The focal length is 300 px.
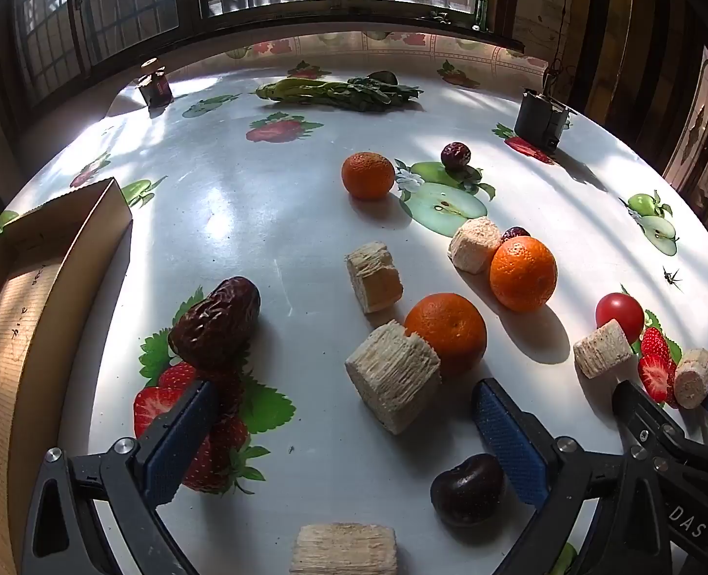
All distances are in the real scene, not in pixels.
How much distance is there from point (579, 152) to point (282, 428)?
1.430ft

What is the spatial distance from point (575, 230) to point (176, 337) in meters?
0.26

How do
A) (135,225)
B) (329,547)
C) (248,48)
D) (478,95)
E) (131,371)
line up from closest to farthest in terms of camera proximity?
(329,547)
(131,371)
(135,225)
(478,95)
(248,48)

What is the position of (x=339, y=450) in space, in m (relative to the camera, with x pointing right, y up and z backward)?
(-0.005, -0.059, -0.098)

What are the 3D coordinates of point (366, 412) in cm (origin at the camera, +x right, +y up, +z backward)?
(0.5, -4.7, -10.7)

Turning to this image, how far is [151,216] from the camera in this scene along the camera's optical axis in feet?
0.58

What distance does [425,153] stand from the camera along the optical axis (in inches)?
8.98

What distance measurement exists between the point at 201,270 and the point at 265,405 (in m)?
0.08

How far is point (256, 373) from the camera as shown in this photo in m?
0.12

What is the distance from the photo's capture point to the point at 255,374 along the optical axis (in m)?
0.12

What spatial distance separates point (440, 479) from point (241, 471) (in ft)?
0.23

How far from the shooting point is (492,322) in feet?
0.43

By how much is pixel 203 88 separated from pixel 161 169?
1.110ft

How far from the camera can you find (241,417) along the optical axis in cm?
10.3

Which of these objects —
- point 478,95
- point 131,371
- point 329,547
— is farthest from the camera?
point 478,95

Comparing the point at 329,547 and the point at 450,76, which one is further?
the point at 450,76

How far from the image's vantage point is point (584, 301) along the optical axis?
0.457 ft

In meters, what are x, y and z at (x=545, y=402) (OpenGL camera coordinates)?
(0.086, -0.051, -0.106)

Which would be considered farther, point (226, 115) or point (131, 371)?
point (226, 115)

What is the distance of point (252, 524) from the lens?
7.8 centimetres

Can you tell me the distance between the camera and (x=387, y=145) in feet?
0.76

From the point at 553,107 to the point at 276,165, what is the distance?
0.30 meters

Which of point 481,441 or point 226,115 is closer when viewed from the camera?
point 481,441
